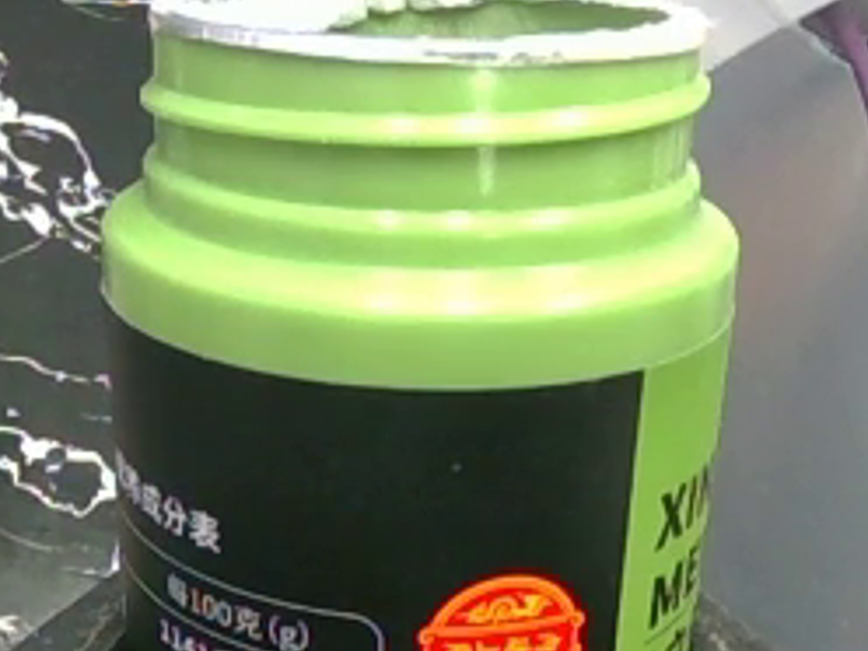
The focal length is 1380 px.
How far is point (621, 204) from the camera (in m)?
0.090
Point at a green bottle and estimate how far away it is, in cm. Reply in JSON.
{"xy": [421, 260], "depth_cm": 8.7}
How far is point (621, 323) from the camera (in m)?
0.090
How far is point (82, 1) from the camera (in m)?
0.538
